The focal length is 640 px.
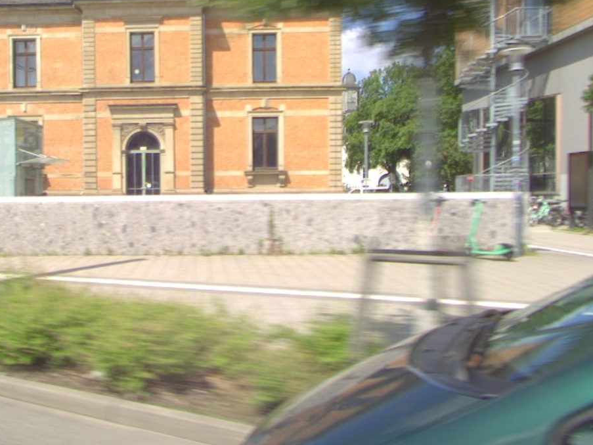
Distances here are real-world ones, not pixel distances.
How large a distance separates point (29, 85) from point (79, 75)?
271cm

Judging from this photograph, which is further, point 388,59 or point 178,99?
point 178,99

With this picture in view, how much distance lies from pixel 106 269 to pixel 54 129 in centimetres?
2158

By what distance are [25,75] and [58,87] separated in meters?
6.53

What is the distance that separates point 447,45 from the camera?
4.98m

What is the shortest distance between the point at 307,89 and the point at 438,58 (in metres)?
28.9

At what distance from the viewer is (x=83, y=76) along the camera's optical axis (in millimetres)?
31522

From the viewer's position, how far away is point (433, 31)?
4.57 meters

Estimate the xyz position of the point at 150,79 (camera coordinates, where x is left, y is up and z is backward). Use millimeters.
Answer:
(8622, 8131, -37232)

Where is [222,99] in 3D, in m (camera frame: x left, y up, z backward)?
(3.79, 5.99, -32.56)

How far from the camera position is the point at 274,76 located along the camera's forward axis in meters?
38.2

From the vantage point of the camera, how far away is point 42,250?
14980 mm

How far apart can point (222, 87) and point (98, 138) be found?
6729 mm

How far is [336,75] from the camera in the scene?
33.3m

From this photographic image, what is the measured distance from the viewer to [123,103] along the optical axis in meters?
31.2

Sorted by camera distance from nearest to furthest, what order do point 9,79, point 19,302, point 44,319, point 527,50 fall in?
point 44,319 → point 19,302 → point 527,50 → point 9,79

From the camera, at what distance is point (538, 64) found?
32233 millimetres

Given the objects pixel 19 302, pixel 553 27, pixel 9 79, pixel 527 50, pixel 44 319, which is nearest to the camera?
pixel 553 27

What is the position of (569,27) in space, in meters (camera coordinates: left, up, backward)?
(-1.86, 1.31, -4.98)

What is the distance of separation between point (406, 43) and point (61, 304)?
365cm

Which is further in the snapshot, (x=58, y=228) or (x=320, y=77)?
(x=320, y=77)

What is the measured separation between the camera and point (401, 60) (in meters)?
5.30

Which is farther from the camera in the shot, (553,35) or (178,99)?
(178,99)
